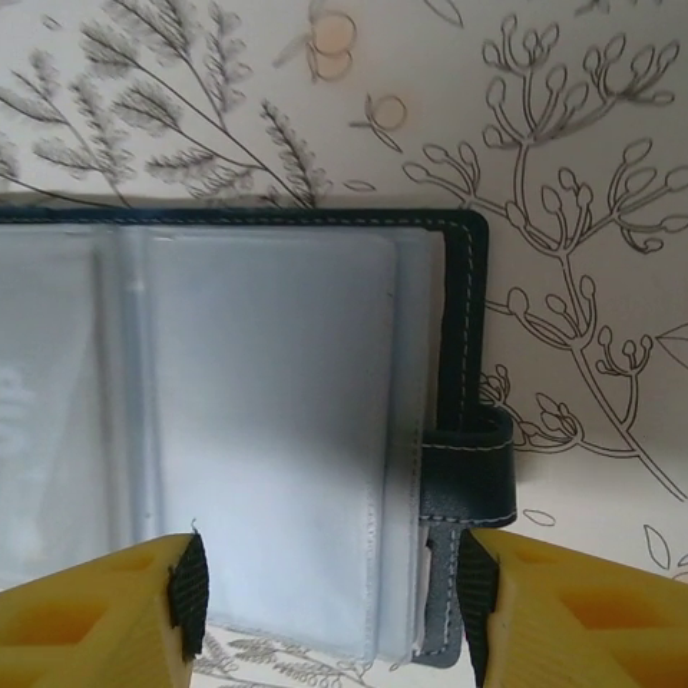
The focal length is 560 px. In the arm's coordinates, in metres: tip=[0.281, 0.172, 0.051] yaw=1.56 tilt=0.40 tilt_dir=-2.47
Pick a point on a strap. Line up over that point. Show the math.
Strap: pixel (469, 465)
Where the gripper would land: (371, 480)
Error right in the picture ≈ 0.021 m
Error up in the picture ≈ 0.009 m
Picture right, in the arm's axes = (cos(yaw), sin(yaw)) = (cos(1.56), sin(1.56)) = (0.011, 1.000)
Picture up, in the arm's axes = (-sin(yaw), cos(yaw)) = (-1.000, 0.011)
Move = error right * picture right + error up * picture up = 0.021 * (0.011, 1.000) + 0.009 * (-1.000, 0.011) = (-0.009, 0.021) m
Goal = tip + move = (0.281, 0.172) + (-0.009, 0.021) = (0.272, 0.193) m
Length of the move = sqrt((-0.009)^2 + 0.021^2) = 0.023 m
Lined up before moving (within 0.02 m)? 0.023 >= 0.02, so no
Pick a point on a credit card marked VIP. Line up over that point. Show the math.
Credit card marked VIP: pixel (0, 416)
Where the gripper would land: (371, 480)
Error right in the picture ≈ -0.094 m
Error up in the picture ≈ 0.012 m
Picture right, in the arm's axes = (cos(yaw), sin(yaw)) = (cos(1.56), sin(1.56)) = (0.011, 1.000)
Picture up, in the arm's axes = (-sin(yaw), cos(yaw)) = (-1.000, 0.011)
Move = error right * picture right + error up * picture up = -0.094 * (0.011, 1.000) + 0.012 * (-1.000, 0.011) = (-0.013, -0.094) m
Goal = tip + move = (0.281, 0.172) + (-0.013, -0.094) = (0.268, 0.078) m
Length of the move = sqrt((-0.013)^2 + (-0.094)^2) = 0.095 m
Lined up before moving (within 0.02 m)? 0.095 >= 0.02, so no
